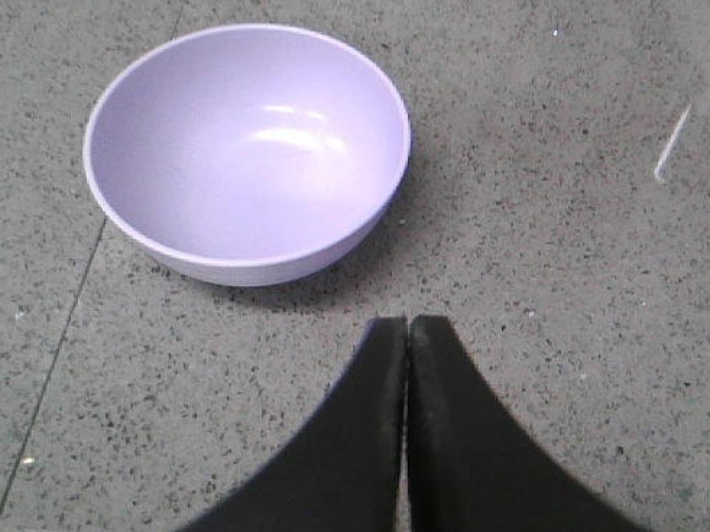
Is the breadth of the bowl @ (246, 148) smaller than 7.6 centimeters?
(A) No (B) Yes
A

